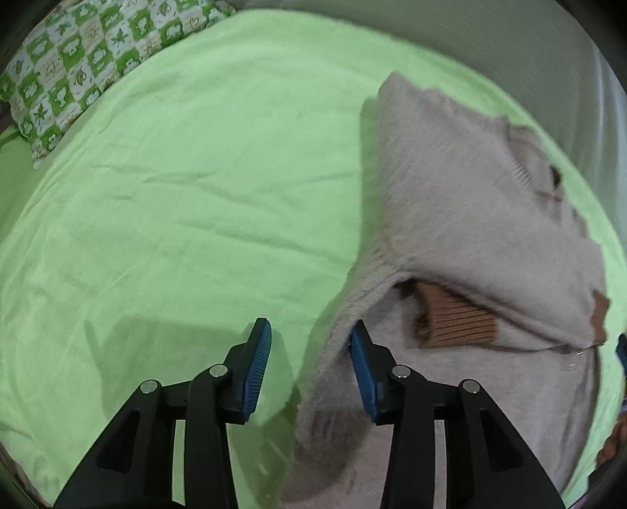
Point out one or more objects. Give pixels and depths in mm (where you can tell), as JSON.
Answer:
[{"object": "beige sweater", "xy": [450, 218], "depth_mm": 131}, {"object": "patterned pillow", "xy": [78, 65]}]

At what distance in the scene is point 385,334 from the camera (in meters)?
0.13

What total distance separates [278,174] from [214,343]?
11.2cm

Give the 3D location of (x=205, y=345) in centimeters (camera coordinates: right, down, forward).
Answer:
(-5.6, 4.5, 11.8)

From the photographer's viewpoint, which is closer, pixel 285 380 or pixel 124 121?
pixel 285 380

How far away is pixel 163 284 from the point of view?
0.12 metres

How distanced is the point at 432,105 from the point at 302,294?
198mm

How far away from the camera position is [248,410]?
6.8 centimetres

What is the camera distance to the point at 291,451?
105mm

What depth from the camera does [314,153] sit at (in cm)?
15.8

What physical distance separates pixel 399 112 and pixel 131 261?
21.8 centimetres

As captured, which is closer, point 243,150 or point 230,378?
point 230,378

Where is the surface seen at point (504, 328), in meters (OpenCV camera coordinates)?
(0.136, 0.045, 0.123)

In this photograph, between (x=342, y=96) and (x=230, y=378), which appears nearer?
(x=230, y=378)

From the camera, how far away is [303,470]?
98 mm

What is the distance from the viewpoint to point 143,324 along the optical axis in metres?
0.12

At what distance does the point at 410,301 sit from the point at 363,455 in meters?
0.10

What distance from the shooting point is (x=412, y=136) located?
147 mm
